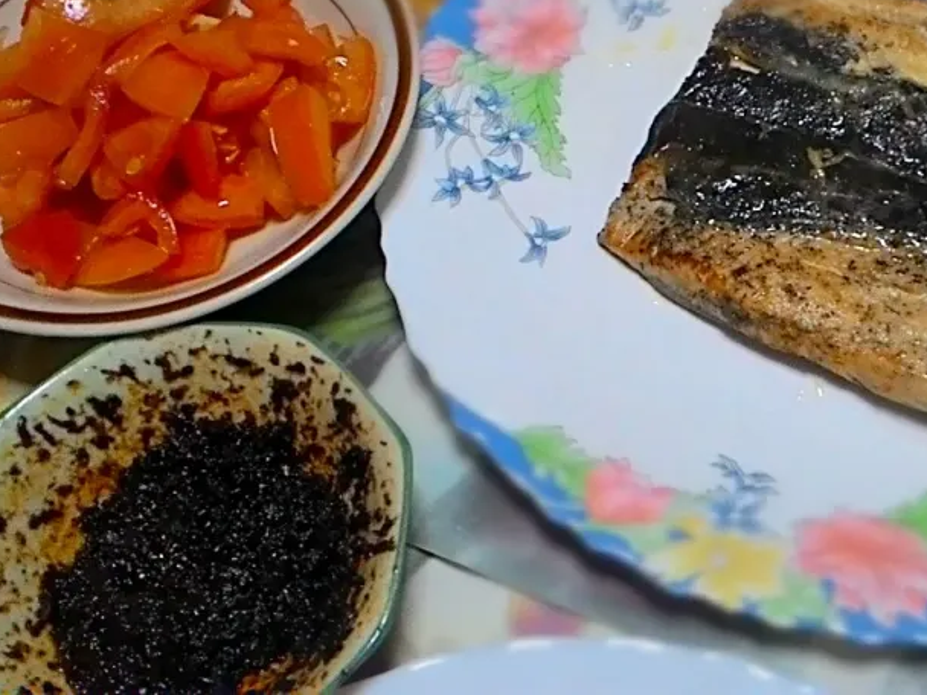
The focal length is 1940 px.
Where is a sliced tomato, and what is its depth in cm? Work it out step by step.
Location: (119, 261)
Endpoints: (76, 273), (165, 252)
Apparent span = √((165 − 76)² + (273 − 252)²) = 91 px
True span ≈ 2.3 cm
Depth = focal length × true span / apparent span = 1940 × 2.3 / 91 = 49.0 cm
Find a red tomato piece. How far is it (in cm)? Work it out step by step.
Location: (304, 144)
Endpoints: (293, 89), (316, 206)
Apparent span = √((316 − 293)² + (206 − 89)²) = 119 px
True span ≈ 3.1 cm
Depth = focal length × true span / apparent span = 1940 × 3.1 / 119 = 50.5 cm
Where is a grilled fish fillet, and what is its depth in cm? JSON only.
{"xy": [910, 211], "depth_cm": 49.4}
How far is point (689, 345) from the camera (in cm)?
49.5
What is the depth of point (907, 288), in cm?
48.5
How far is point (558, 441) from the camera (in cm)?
47.7
